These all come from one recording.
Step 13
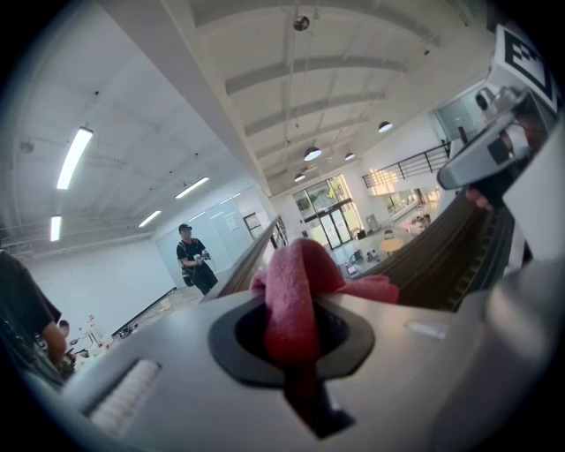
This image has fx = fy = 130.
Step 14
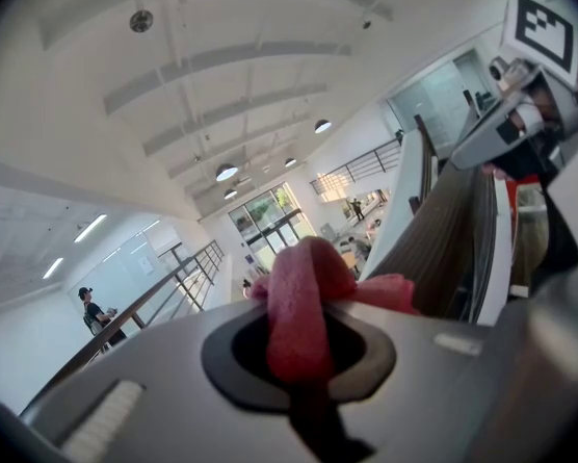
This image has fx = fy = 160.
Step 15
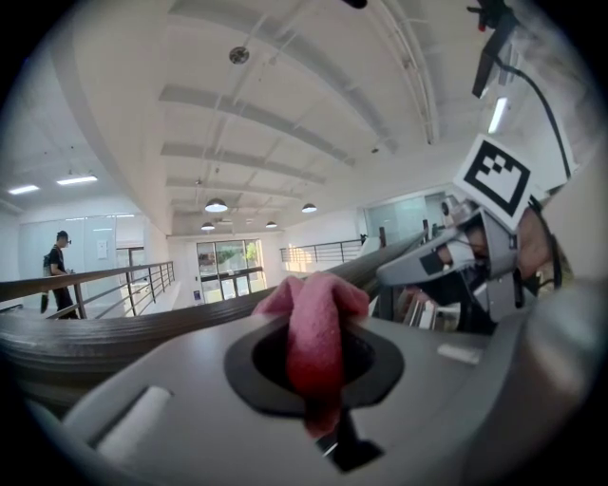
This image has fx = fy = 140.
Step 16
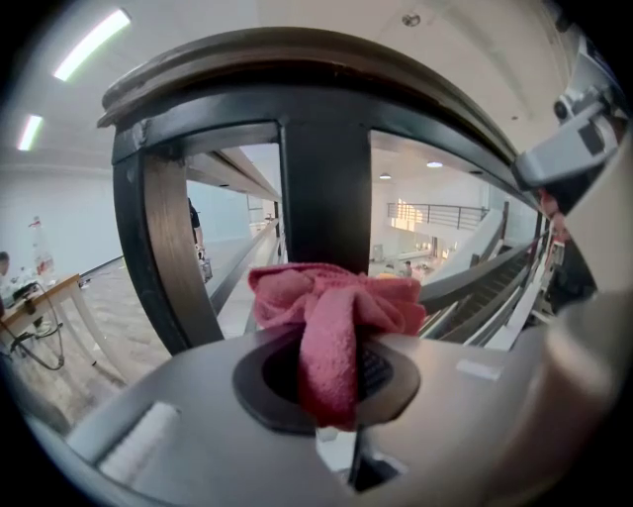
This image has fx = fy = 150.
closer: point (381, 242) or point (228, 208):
point (228, 208)
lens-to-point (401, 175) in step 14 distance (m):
2.45
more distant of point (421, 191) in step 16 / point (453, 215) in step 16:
point (421, 191) in step 16
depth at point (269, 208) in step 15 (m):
7.01
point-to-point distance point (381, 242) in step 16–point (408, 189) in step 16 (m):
3.57
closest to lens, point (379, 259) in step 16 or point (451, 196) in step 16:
point (451, 196) in step 16
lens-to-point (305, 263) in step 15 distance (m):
6.85
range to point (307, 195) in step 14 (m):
8.53
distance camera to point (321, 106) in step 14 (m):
4.62
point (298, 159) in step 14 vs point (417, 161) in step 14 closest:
point (417, 161) in step 14
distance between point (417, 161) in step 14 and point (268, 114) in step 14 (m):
4.38
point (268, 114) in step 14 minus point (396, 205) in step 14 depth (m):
1.76
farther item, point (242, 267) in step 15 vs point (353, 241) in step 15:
point (242, 267) in step 15
